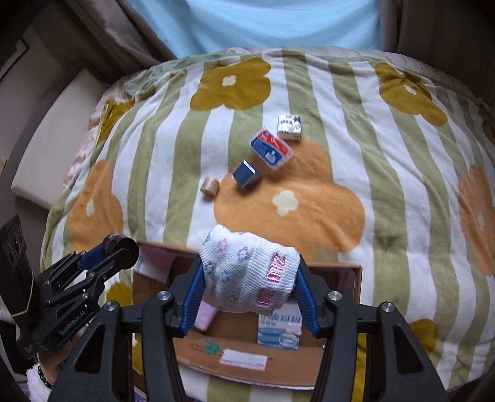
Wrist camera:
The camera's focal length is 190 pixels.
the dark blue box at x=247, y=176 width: 5 centimetres.
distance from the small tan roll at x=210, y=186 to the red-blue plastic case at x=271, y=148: 14 centimetres.
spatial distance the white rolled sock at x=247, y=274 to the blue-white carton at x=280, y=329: 20 centimetres.
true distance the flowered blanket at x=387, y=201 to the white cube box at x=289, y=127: 24 centimetres.
